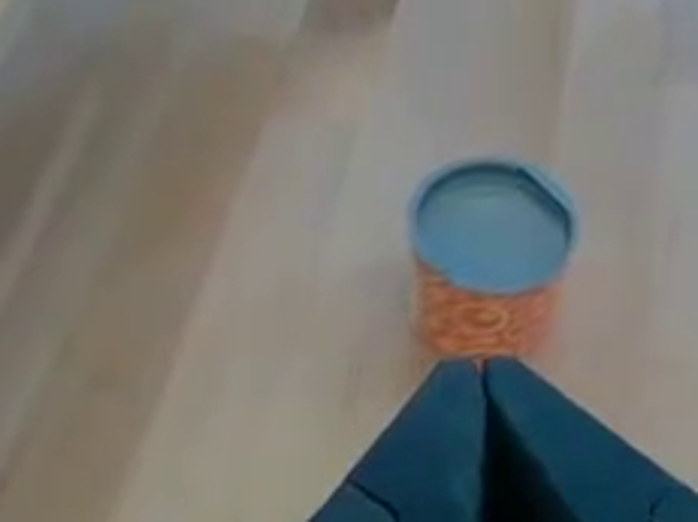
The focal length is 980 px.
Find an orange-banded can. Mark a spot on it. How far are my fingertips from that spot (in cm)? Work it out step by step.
Where the fingertips would meet: pixel (470, 405), depth ≈ 11.0 cm
Orange-banded can: pixel (497, 215), depth ≈ 38.6 cm
Forward = object depth − fingertip depth = 38.6 − 11.0 = 27.6 cm
Right of the fingertips ≈ 3.6 cm
Down from the fingertips ≈ -2.7 cm
Distance = √(forward² + right² + down²) = √(27.6² + 3.6² + (-2.7)²) = 28.0 cm
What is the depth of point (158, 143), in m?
0.47
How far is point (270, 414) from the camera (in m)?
0.39
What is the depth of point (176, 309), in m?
0.42
